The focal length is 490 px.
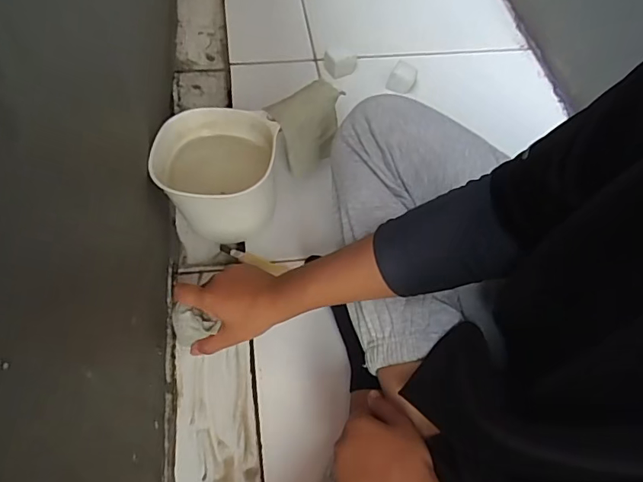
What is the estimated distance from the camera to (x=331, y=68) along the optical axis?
81.7 centimetres

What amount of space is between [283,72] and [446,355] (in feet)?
2.054

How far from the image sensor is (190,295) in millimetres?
508

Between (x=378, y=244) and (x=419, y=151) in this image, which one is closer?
(x=378, y=244)

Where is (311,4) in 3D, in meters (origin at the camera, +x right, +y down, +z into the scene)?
(-0.024, -0.531, 1.125)

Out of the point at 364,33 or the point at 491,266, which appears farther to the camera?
the point at 364,33

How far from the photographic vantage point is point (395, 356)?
459 mm

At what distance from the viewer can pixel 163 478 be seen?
1.568 ft

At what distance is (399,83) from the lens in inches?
32.14

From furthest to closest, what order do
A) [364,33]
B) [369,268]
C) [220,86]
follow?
[364,33]
[220,86]
[369,268]

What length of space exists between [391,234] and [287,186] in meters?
0.238

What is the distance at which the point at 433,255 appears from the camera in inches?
16.16

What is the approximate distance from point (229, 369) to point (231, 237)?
0.559 ft

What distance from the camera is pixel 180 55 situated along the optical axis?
849mm

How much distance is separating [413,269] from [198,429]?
0.967ft

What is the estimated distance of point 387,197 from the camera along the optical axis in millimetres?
493

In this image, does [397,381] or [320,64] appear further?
[320,64]

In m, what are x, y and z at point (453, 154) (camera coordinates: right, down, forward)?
(0.132, -0.086, 0.498)

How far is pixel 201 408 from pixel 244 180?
0.962 feet

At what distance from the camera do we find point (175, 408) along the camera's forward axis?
53.0cm

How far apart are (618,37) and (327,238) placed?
0.674 m

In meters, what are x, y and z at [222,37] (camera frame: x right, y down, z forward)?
(-0.177, -0.361, 0.881)

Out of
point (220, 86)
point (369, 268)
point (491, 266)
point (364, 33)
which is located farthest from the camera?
point (364, 33)
